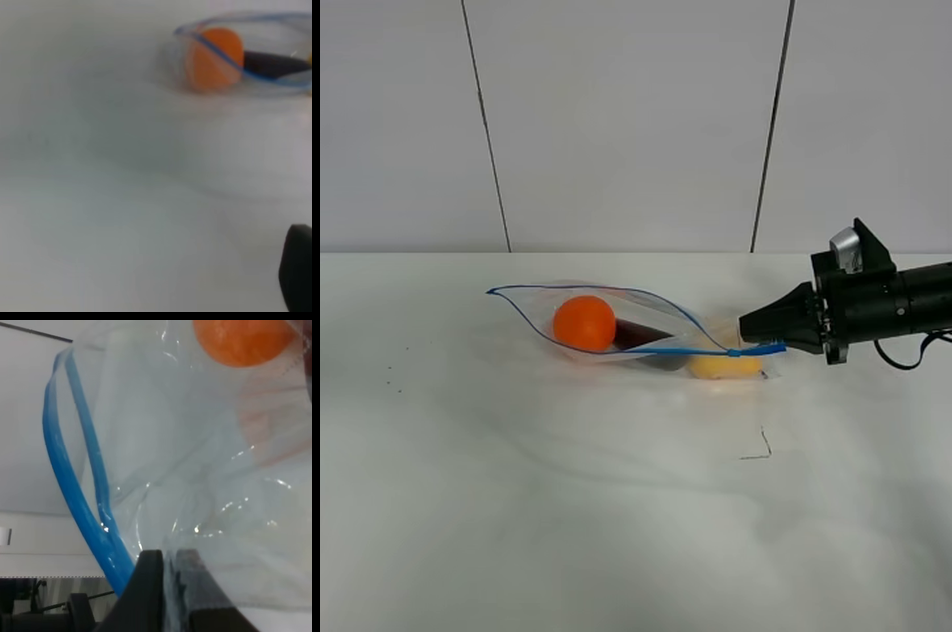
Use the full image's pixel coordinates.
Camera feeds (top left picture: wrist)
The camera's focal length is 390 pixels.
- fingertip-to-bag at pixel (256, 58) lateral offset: Right: 17.5 cm.
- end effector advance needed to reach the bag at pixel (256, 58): 40.7 cm.
